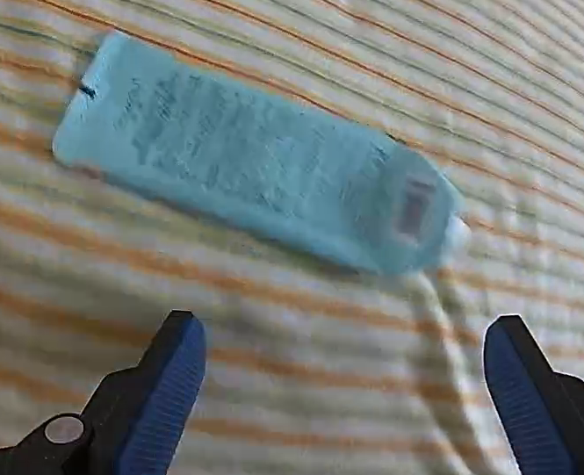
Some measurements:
Tell me how far into the scene the point at (293,436) sits, measured from the camera. In millimeters, please.
About 133 mm.
Is the point at (35,339) nearer to the point the photo was taken from than the point at (48,428)? Answer yes or no.
No.
Tell me the distance from the camera to the point at (273,397). In millimeters, please.
About 132 mm.
Can you measure the point at (111,426) to the point at (477,387)? In millimeters, please.
About 113 mm.
